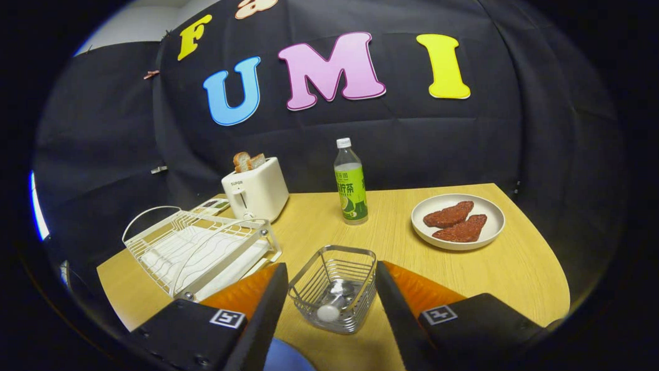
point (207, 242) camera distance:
17.4 inches
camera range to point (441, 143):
23.1 inches
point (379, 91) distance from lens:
22.5 inches
